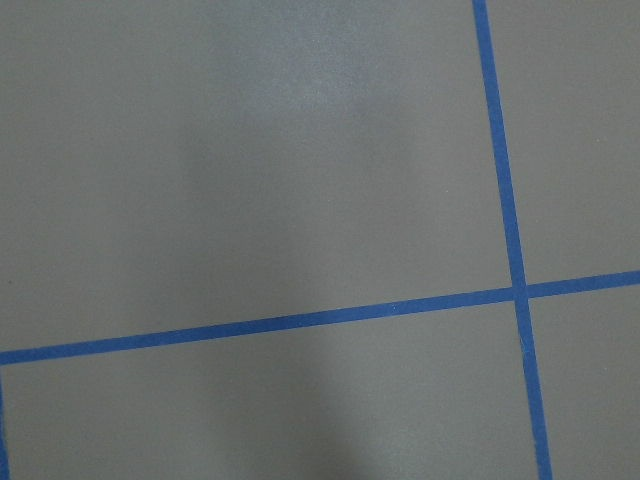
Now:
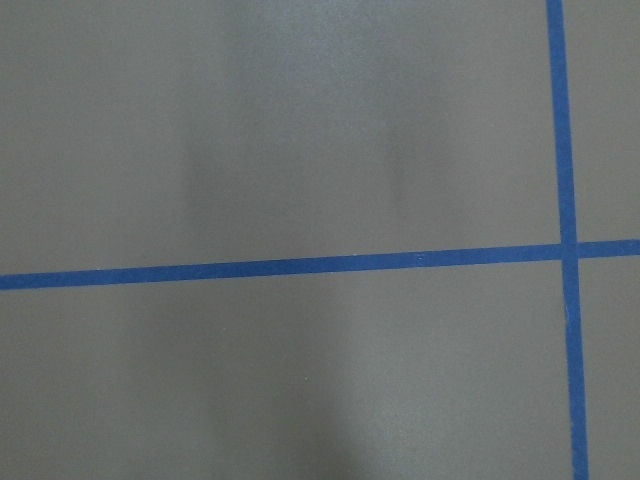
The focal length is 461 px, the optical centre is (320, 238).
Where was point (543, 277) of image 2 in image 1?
[500, 316]
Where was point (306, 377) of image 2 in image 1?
[304, 417]
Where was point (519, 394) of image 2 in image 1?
[489, 419]
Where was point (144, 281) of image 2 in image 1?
[160, 344]
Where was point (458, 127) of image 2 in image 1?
[416, 195]
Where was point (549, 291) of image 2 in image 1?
[506, 328]
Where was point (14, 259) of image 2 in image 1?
[48, 333]
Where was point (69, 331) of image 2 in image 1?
[98, 391]
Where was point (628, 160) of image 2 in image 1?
[563, 212]
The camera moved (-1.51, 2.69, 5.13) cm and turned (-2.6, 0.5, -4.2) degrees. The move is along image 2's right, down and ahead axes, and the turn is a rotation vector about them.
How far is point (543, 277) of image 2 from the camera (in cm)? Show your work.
In image 1: (500, 316)
Lens distortion: small
Without the rotation = (500, 316) rotated by (2.6, -0.5, 4.2) degrees = (489, 307)
Disparity in x = 489 - 543 = -54 px
Pixels from centre = 489 - 320 = 169 px
Depth = (focal length · move right - pixels from centre · move ahead) / disparity = (461 · (-1.51) - 169 · 5.13) / (-54) = (-696.11 - 866.97) / (-54) = -1563.08 / (-54) = 28.9 cm
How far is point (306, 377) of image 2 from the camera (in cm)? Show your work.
In image 1: (304, 417)
Lens distortion: small
Without the rotation = (304, 417) rotated by (2.6, -0.5, 4.2) degrees = (288, 392)
Disparity in x = 288 - 306 = -18 px
Pixels from centre = 288 - 320 = -32 px
Depth = (focal length · move right - pixels from centre · move ahead) / disparity = (461 · (-1.51) - (-32) · 5.13) / (-18) = (-696.11 - (-164.16)) / (-18) = -531.95 / (-18) = 29.6 cm
